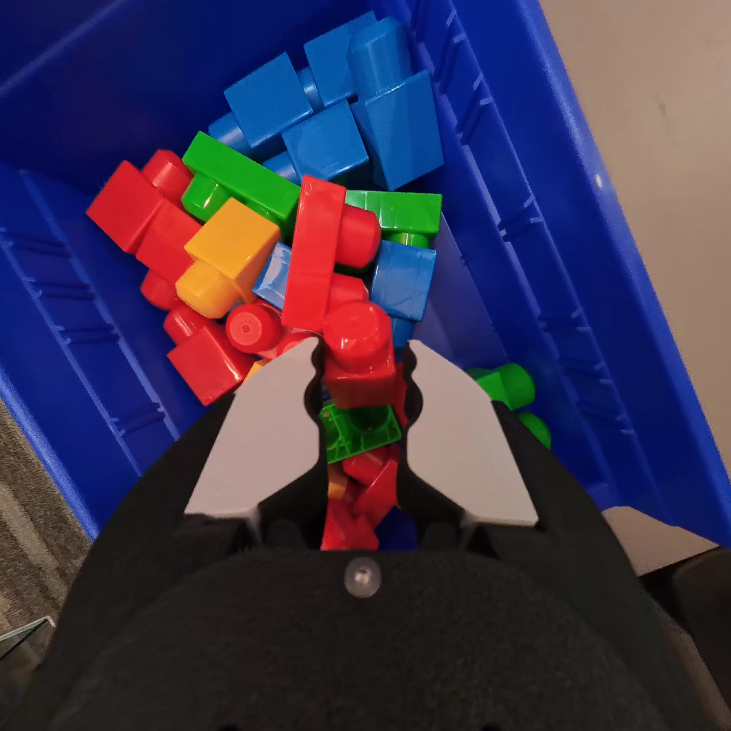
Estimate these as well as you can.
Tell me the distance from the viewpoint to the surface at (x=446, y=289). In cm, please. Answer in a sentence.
It's about 19.3 cm away.

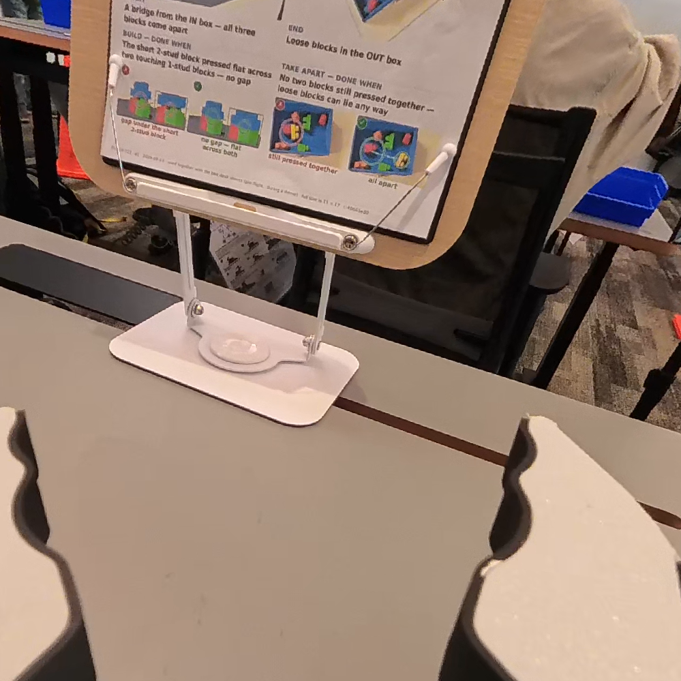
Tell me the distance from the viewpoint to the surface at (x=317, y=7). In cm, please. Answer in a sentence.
It's about 43.0 cm away.

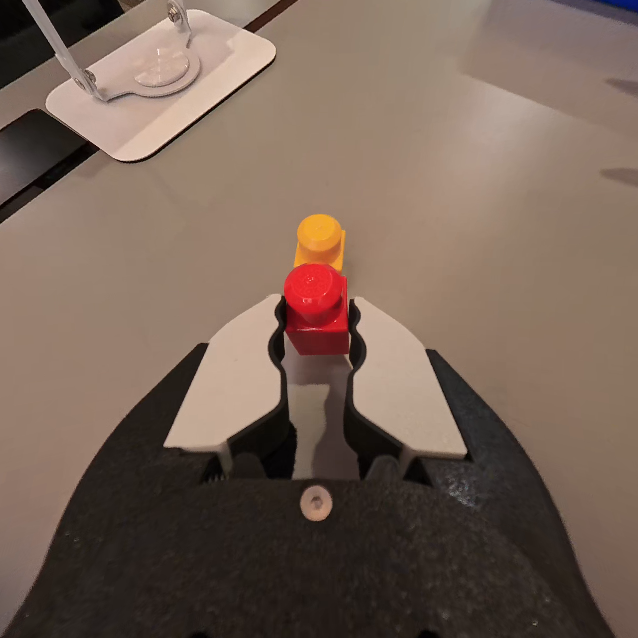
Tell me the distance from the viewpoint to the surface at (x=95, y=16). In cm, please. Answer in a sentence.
It's about 67.3 cm away.

